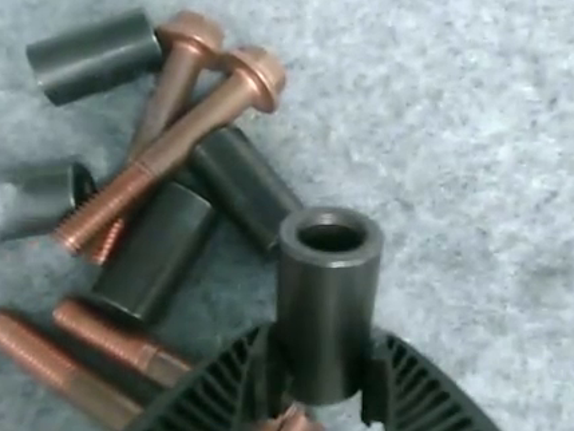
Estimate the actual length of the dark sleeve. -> 4.1 centimetres.
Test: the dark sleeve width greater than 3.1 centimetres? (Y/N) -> N.
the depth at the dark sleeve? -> 10.5 centimetres.
